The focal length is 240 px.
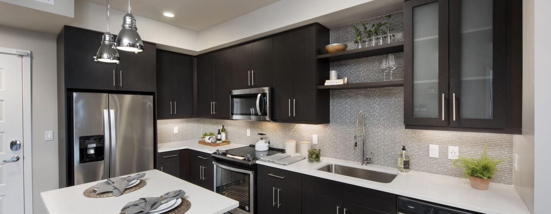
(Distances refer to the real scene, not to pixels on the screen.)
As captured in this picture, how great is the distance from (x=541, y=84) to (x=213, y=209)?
1922mm

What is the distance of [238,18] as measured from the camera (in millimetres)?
3133

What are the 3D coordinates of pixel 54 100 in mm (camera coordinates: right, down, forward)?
(-2637, -75, 2857)

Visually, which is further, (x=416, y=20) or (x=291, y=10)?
(x=291, y=10)

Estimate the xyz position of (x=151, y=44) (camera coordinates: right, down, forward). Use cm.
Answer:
(-168, -85, 324)

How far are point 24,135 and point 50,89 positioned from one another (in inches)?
22.3

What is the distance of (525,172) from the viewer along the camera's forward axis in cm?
143

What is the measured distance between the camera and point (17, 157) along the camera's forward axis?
8.51 ft

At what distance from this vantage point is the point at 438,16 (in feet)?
5.74

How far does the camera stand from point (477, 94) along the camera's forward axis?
1.62 metres

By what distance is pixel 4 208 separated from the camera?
2.53 m

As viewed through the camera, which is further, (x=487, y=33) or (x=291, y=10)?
(x=291, y=10)

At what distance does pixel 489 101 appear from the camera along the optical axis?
1.58 meters

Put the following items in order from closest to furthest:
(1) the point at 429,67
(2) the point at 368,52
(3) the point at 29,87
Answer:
(1) the point at 429,67 → (2) the point at 368,52 → (3) the point at 29,87

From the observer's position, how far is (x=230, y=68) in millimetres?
3383

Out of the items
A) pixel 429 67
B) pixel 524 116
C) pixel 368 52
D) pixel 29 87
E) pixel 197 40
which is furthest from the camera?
pixel 197 40

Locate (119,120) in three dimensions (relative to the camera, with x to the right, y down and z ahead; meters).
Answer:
(-1.86, 0.16, 2.86)

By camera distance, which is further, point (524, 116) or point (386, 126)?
point (386, 126)

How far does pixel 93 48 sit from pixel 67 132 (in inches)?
38.1

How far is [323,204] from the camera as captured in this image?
6.94 ft

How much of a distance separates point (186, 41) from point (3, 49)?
75.3 inches

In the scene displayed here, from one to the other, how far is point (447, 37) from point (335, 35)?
1149 millimetres

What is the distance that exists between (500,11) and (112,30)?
366 centimetres
